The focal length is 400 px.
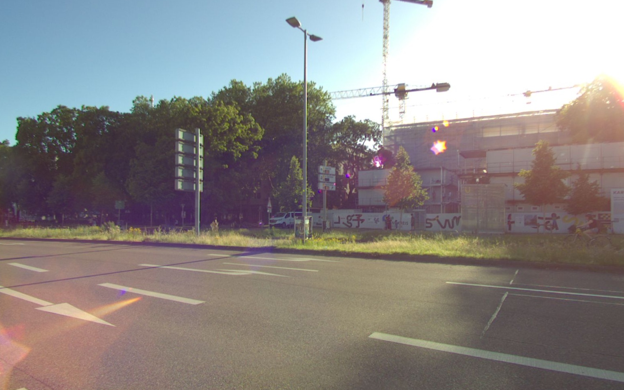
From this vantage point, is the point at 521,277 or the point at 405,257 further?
the point at 405,257

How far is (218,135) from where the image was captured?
167 ft

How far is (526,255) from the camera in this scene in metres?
11.7

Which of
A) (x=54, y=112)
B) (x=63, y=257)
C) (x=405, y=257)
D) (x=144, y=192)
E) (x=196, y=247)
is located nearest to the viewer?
(x=405, y=257)

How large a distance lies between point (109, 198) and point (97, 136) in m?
14.6

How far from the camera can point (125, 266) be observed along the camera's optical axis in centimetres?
1088

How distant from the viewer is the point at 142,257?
13.3 meters

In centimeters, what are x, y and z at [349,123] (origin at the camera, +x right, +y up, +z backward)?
(706, 1342, -7877)

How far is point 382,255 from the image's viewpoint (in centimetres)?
1213

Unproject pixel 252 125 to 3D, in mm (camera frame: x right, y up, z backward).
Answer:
(-8107, 9172, -54760)

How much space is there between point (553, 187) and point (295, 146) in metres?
40.4

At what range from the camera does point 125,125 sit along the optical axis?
60224mm

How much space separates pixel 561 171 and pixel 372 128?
54.9 meters

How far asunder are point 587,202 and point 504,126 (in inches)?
1797

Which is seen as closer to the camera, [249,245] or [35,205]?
[249,245]

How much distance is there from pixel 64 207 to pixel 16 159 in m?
15.9

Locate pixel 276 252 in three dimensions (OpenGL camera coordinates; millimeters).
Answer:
(-1251, -1967, -14009)

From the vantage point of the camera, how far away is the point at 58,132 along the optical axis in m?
64.8

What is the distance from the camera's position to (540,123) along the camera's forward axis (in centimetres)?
7728

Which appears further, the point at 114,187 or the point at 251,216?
the point at 251,216

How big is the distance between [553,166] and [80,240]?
27205 mm

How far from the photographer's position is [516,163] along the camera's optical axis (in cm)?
4424

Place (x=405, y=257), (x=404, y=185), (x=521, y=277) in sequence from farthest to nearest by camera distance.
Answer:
1. (x=404, y=185)
2. (x=405, y=257)
3. (x=521, y=277)
